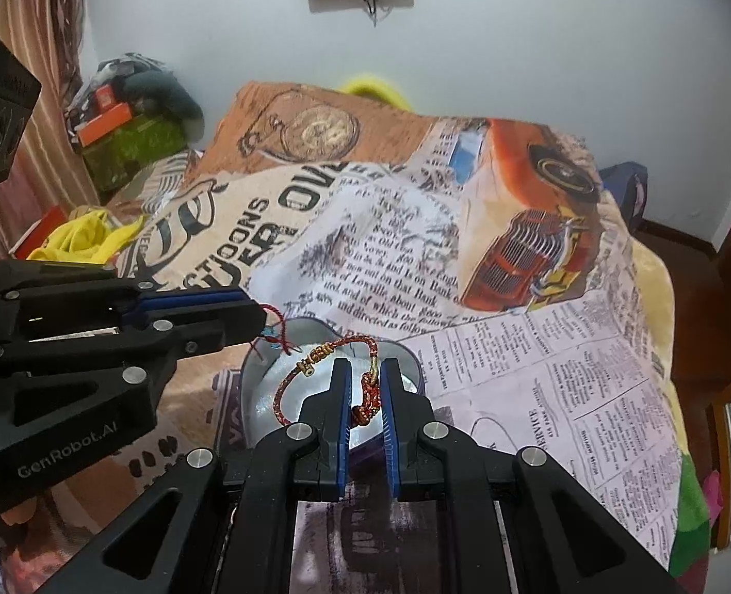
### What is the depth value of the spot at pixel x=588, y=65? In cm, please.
75.3

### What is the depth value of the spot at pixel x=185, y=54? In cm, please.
104.0

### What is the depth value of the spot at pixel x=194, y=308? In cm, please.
11.1

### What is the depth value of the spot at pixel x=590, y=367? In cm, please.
17.1

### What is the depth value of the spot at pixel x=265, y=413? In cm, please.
15.5

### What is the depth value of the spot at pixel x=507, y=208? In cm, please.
37.6

